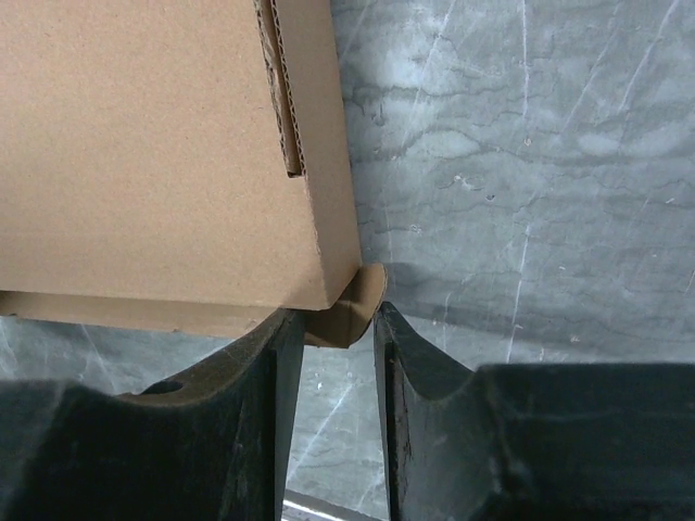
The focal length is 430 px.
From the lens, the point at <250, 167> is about 11cm away.
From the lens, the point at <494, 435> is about 4cm away.
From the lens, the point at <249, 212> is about 12cm away.
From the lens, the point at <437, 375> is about 8cm away.
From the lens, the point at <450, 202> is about 13cm away.
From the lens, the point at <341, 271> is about 13cm away.
